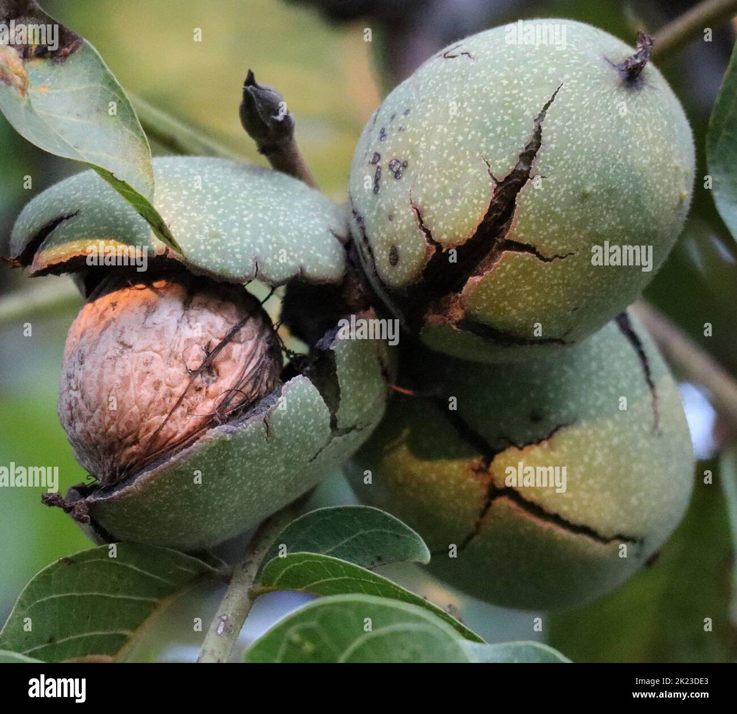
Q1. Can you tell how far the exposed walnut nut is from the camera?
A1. The exposed walnut nut appears at a camera distance of 19 cm.

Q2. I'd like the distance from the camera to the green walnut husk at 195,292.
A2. From the lens, the green walnut husk at 195,292 is about 19 cm away.

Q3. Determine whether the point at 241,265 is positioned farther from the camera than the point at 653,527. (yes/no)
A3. no

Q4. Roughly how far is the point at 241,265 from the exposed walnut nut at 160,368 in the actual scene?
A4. The real-world distance between the point at 241,265 and the exposed walnut nut at 160,368 is approximately 2 cm.

